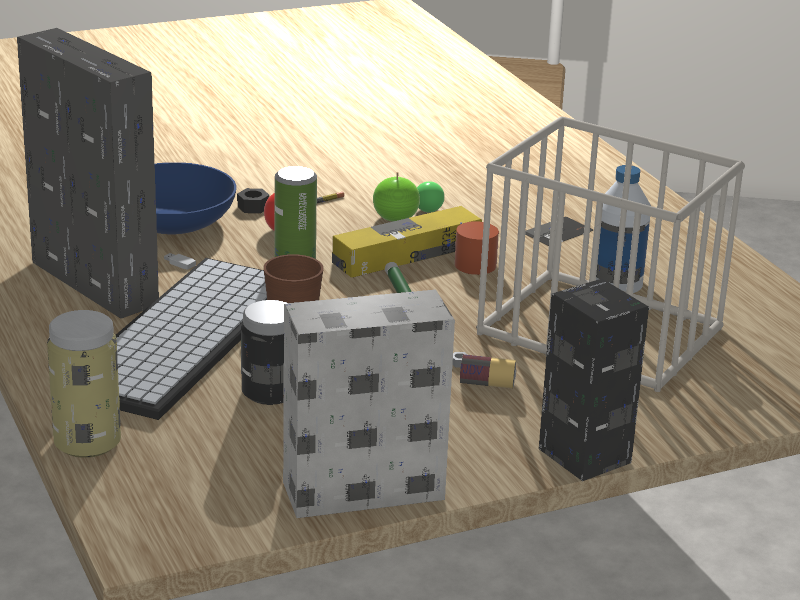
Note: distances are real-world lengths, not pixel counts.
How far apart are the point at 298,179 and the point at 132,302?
0.838 ft

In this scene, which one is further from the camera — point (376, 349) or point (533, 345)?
point (533, 345)

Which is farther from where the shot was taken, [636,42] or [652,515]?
[636,42]

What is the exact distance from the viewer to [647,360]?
6.824 feet

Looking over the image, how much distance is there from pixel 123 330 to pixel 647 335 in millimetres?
629

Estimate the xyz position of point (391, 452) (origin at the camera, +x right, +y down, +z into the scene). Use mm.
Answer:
(-9, 152, 1759)

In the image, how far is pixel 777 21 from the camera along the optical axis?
4.37 m

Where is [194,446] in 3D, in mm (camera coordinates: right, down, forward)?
(-219, 156, 1879)

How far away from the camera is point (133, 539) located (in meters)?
1.73

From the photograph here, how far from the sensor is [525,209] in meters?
2.02

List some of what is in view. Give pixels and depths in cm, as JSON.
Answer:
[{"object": "plug", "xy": [180, 261], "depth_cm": 225.1}, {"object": "ball", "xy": [430, 196], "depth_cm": 240.3}]

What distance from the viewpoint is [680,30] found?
4.41 m

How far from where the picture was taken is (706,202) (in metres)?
1.99

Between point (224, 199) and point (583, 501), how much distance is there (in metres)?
0.77

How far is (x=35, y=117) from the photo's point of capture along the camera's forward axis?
213.4 cm

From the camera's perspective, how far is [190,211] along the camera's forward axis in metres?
2.40

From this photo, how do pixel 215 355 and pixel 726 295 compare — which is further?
pixel 726 295

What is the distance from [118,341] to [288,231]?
28.4 centimetres
